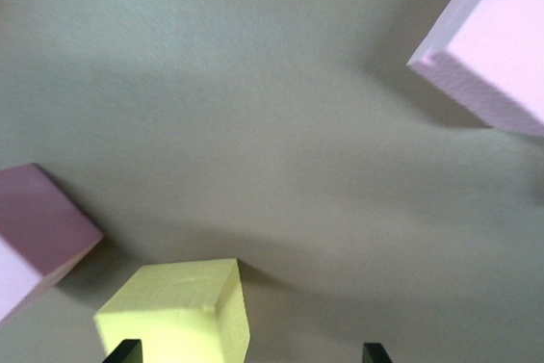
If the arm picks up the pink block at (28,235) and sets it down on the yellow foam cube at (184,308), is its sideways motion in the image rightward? Yes.
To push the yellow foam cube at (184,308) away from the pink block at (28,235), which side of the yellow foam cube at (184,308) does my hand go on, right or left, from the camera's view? Left.
